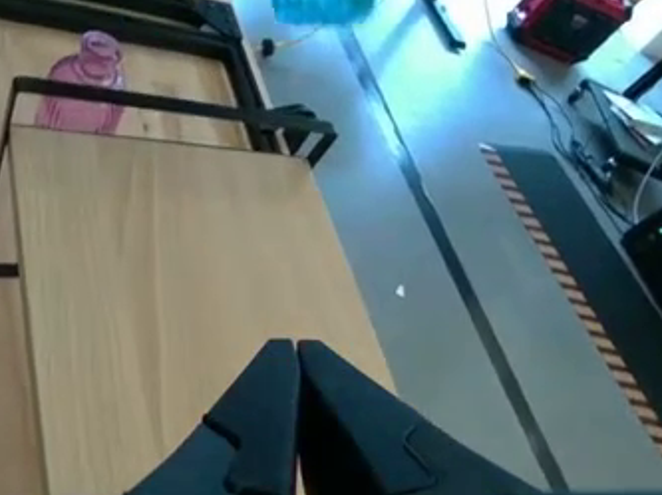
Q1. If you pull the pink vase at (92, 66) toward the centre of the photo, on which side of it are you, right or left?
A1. Right

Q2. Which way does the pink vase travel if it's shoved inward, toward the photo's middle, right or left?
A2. Right

